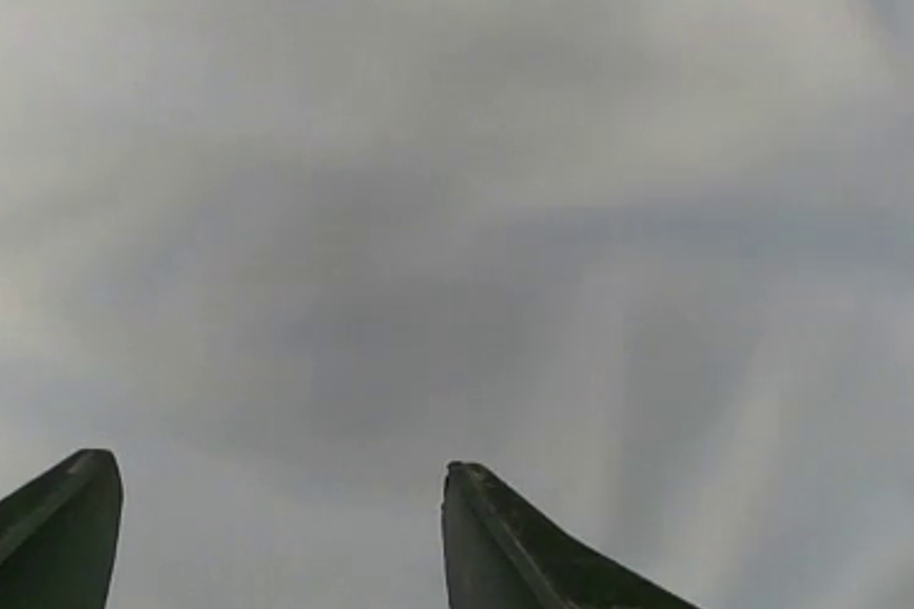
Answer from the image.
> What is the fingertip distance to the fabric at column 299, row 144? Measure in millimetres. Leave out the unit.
145
